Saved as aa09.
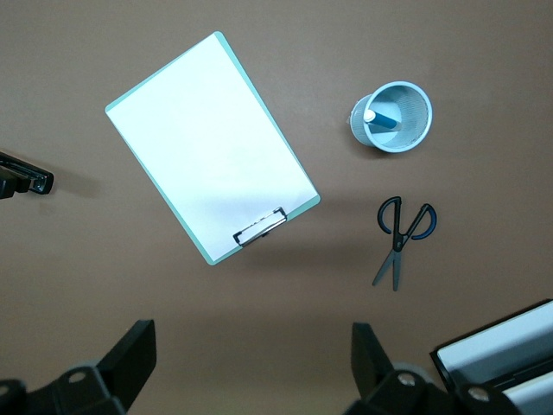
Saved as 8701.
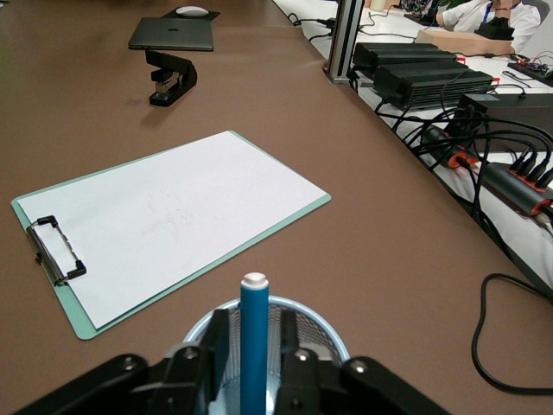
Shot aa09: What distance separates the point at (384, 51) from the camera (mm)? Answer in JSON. {"value_mm": 509}
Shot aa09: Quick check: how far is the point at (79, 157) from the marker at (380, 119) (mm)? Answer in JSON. {"value_mm": 478}
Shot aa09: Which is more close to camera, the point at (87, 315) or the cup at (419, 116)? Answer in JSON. {"value": "cup at (419, 116)"}
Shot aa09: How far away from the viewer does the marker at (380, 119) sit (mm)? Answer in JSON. {"value_mm": 448}
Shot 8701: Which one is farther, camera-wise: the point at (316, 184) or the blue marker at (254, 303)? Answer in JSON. {"value": "point at (316, 184)"}
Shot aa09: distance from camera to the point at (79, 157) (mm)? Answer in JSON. {"value_mm": 547}
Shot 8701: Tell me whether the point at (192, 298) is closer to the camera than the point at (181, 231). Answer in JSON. {"value": true}
